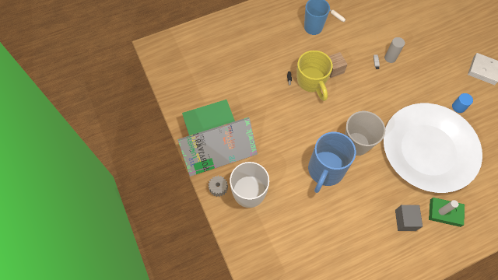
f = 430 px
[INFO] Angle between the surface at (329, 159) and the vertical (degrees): 90 degrees
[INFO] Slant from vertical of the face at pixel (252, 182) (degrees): 89 degrees
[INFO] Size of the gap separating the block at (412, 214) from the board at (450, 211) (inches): 1.2 inches
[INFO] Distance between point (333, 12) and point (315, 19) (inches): 4.0 inches
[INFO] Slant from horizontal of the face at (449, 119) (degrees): 29 degrees
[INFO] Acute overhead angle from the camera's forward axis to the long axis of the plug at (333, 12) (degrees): 46 degrees
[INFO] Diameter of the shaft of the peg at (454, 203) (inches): 0.6 inches
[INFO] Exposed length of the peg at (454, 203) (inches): 2.3 inches
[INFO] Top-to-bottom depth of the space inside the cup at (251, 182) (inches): 2.7 inches
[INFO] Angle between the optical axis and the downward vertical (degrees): 24 degrees
